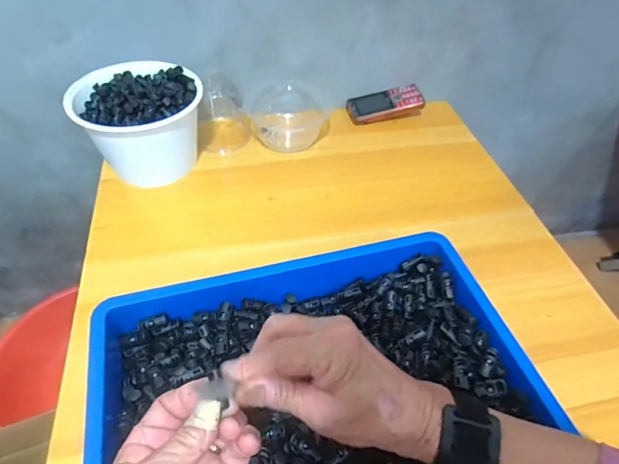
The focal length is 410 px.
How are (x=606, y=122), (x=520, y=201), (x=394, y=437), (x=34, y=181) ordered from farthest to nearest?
(x=606, y=122) → (x=34, y=181) → (x=520, y=201) → (x=394, y=437)

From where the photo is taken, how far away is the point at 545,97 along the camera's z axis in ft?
2.81

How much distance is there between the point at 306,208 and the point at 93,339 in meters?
0.33

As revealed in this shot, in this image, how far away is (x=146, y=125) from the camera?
520mm

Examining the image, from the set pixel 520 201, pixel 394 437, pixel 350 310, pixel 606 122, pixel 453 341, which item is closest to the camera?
pixel 394 437

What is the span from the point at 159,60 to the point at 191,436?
536 mm

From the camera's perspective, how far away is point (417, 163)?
617 millimetres

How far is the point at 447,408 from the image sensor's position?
0.895 feet

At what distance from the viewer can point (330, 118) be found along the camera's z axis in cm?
71.0

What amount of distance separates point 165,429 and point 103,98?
0.45m

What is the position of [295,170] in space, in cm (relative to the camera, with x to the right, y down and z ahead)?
(-2.2, -9.3, 61.0)

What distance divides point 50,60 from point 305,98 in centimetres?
37.7

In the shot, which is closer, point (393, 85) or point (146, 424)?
point (146, 424)

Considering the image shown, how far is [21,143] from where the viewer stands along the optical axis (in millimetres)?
670

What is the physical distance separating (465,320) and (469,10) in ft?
1.65

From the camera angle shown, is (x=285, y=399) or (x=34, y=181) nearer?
(x=285, y=399)

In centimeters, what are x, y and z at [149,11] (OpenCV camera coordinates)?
(-22.2, -30.6, 56.5)

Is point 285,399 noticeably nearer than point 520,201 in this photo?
Yes

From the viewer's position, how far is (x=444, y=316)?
1.353 ft

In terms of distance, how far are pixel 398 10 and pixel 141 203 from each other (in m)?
0.48

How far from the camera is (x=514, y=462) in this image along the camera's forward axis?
0.837ft

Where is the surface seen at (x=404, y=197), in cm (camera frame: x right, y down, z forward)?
(14.1, -5.1, 60.7)

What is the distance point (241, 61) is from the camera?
2.044ft
